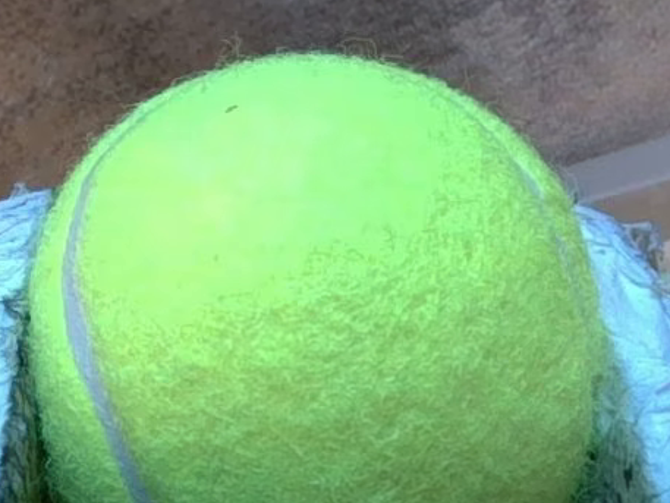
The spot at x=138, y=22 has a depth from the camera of 49.5 centimetres.
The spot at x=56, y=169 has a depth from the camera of 51.7 centimetres.
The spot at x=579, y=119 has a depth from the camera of 53.7 centimetres.
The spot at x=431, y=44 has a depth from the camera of 51.6 centimetres.
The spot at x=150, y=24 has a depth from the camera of 49.6 centimetres.
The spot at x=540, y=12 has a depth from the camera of 51.7 centimetres.
